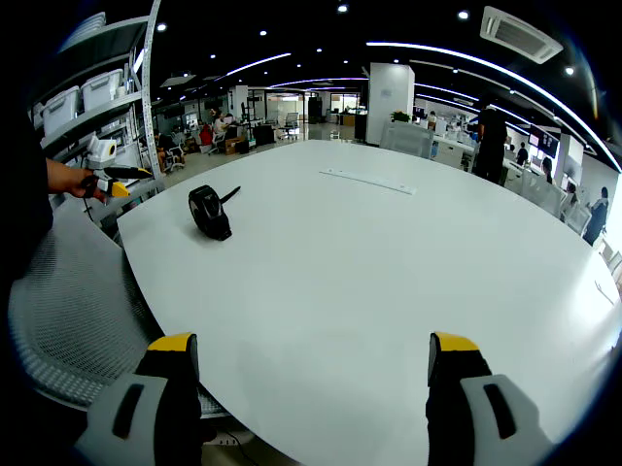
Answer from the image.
Along the viewing direction, how far away is the surface at 296,117? Tell me briefly. Depth: 509.7 cm.
How far off is the tape measure near 209,210 from the surface at 165,234? Answer in a sentence. I get 15.1 cm.
Quick sanity check: the surface at 471,123 more than 790 cm out from the camera? No
I want to know how far the surface at 165,234 is from the camera. Answer in a sentence. Its depth is about 36.0 cm.
